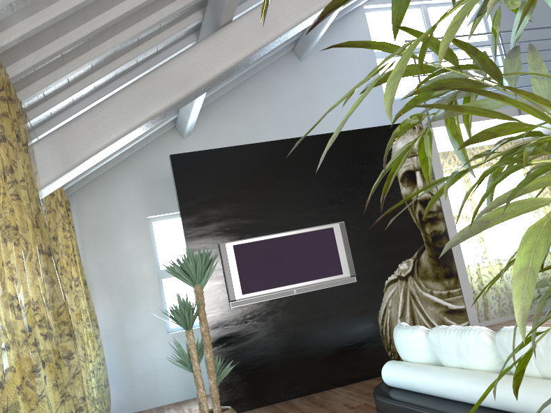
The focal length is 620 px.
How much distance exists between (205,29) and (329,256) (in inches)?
102

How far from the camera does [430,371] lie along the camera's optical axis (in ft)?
8.61

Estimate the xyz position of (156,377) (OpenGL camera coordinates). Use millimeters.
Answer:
(-1415, -2036, -7433)

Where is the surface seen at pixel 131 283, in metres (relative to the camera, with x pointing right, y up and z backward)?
(-1.74, -0.94, -7.55)

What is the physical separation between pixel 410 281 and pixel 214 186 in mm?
2312

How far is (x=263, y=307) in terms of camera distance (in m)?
6.18

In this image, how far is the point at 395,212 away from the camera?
6687 millimetres

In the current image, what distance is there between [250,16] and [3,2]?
2.28 m

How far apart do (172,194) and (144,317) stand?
1.55 meters

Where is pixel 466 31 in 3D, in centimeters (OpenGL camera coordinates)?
(293, 270, -945)

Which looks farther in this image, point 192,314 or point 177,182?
point 177,182

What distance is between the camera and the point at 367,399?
538 cm

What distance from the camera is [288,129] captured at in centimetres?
836

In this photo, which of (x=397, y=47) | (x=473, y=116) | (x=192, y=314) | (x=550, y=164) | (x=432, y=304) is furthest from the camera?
(x=473, y=116)

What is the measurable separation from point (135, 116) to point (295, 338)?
2846 millimetres

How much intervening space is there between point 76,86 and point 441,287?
4.23 meters

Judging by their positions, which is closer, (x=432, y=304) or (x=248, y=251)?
(x=248, y=251)

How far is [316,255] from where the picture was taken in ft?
20.8

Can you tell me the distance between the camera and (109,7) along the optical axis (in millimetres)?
3956

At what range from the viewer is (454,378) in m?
2.43

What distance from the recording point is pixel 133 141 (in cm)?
732

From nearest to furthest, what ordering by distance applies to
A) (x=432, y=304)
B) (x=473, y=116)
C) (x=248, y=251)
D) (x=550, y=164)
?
(x=550, y=164), (x=248, y=251), (x=432, y=304), (x=473, y=116)
